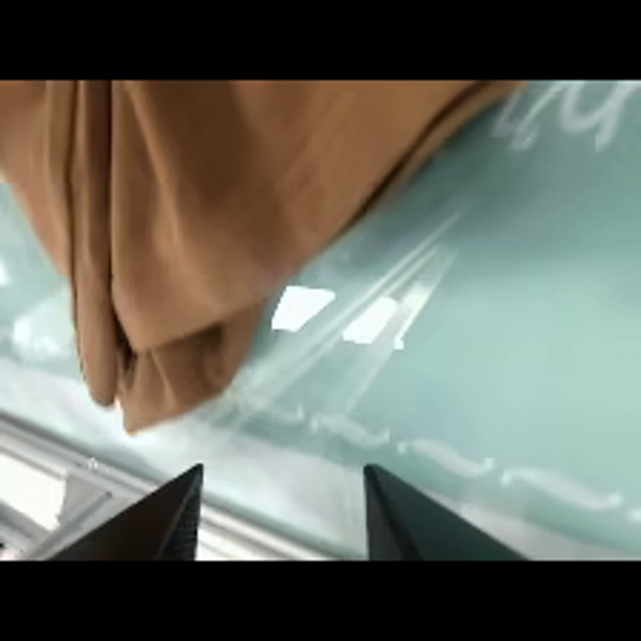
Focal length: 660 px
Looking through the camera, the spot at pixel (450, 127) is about 15.5 cm away.
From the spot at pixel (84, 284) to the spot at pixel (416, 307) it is 12.3 cm.
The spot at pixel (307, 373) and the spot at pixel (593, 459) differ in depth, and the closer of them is the spot at pixel (593, 459).
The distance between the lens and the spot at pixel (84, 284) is 24.4 cm.
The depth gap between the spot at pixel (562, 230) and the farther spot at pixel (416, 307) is 3.9 cm.
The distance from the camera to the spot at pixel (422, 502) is 16.4 cm.
